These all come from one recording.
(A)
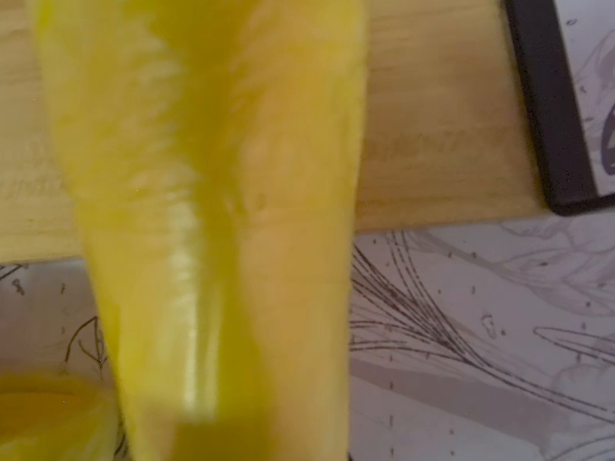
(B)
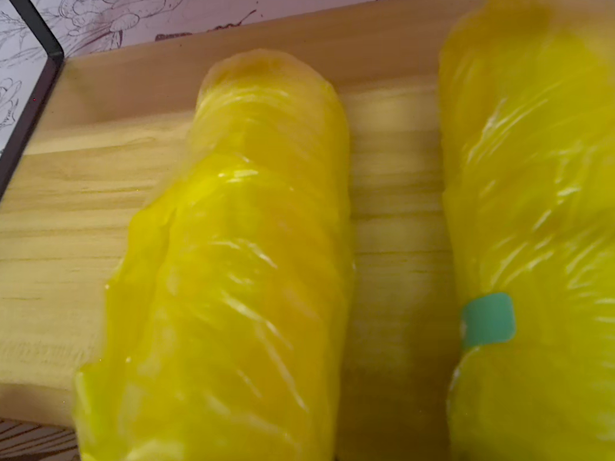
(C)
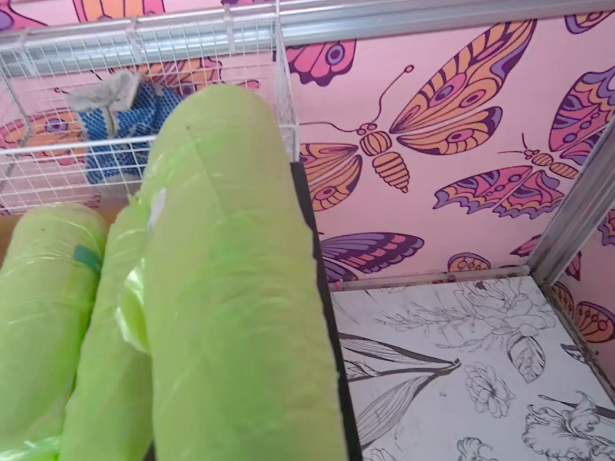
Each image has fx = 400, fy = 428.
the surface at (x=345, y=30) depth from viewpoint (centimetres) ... 37
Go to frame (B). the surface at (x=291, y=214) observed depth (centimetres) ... 10
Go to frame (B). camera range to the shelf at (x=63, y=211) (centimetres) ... 17
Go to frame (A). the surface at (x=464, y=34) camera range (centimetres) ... 13
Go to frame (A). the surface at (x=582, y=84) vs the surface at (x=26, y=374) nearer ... surface at (x=26, y=374)
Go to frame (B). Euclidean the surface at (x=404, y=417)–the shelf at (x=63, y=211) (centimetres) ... 16
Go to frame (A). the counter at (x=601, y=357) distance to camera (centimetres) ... 13
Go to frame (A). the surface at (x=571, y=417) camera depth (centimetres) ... 13
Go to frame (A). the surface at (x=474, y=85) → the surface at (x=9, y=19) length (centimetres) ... 15
